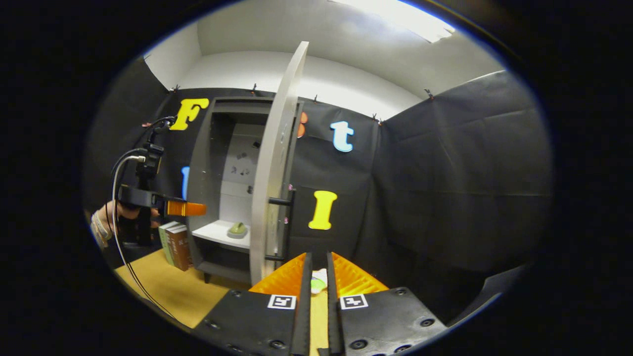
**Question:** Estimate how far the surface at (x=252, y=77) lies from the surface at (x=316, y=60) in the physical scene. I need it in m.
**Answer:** 0.84 meters

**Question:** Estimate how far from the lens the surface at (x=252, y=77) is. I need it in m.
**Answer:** 1.24 meters

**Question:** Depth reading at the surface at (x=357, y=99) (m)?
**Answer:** 1.51 meters

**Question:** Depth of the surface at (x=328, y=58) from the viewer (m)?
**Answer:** 1.60 meters

